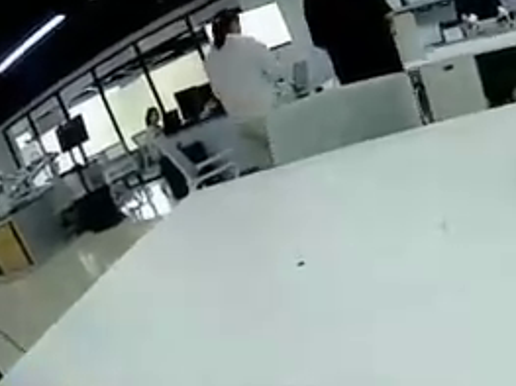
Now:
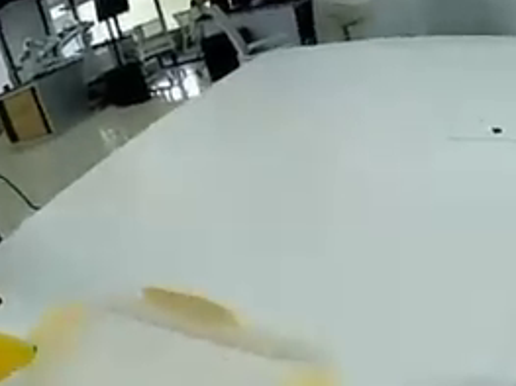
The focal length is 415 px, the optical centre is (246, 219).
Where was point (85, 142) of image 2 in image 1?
[66, 269]
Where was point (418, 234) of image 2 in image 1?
[218, 353]
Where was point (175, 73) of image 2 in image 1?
[142, 192]
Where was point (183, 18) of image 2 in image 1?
[140, 139]
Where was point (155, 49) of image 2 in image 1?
[120, 172]
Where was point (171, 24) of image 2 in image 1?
[131, 145]
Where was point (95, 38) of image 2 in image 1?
[62, 166]
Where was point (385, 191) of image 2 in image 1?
[213, 325]
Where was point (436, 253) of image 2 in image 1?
[222, 364]
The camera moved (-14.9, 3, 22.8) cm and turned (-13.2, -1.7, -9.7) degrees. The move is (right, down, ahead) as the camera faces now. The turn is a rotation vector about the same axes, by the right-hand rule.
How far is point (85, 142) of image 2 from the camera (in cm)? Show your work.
In image 1: (66, 269)
Lens distortion: too large to triangulate
Depth: about 332.5 cm
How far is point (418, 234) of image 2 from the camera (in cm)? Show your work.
In image 1: (218, 353)
Lens distortion: too large to triangulate
Depth: about 25.9 cm
